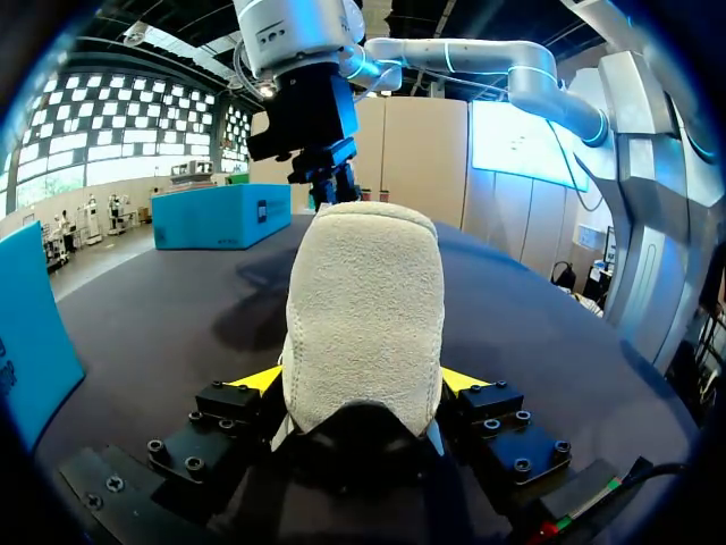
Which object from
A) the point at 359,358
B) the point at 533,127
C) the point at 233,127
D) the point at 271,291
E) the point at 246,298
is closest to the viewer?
the point at 359,358

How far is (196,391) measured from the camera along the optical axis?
12.7cm

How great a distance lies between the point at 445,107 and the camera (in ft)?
5.766

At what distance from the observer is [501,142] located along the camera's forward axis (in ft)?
4.910

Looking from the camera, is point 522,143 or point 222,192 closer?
point 222,192

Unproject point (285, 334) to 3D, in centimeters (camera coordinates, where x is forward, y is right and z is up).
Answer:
(20.9, -7.0, -5.2)

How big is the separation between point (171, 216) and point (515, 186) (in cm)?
265.2

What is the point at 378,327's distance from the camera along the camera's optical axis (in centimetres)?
8.0

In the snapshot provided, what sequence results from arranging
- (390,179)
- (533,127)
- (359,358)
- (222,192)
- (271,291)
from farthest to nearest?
(390,179)
(533,127)
(222,192)
(271,291)
(359,358)

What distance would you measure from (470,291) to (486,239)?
210.9 centimetres

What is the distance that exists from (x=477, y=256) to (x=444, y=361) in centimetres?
41.9

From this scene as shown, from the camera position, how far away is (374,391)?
0.074m

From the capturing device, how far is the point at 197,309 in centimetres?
23.0

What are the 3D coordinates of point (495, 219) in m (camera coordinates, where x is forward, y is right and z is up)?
(2.094, 1.345, 0.586)

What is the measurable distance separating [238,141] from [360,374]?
290.04 inches

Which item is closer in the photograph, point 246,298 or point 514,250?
point 246,298

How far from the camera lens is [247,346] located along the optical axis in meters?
0.185

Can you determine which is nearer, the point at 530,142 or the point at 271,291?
the point at 271,291

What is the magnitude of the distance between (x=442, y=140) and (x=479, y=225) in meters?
0.887

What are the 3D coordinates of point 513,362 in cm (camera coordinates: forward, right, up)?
(17.5, 13.7, -7.6)

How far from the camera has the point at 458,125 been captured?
179.3cm

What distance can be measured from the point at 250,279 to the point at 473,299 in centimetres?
31.6

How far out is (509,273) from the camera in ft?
1.377
